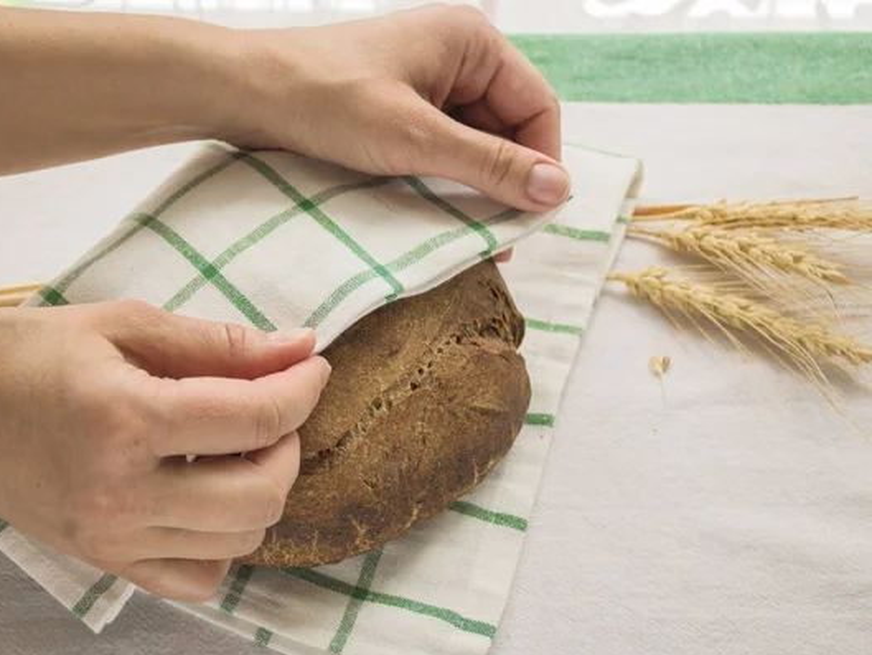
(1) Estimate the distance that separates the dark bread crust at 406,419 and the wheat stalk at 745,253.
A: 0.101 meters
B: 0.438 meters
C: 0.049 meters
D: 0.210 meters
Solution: D
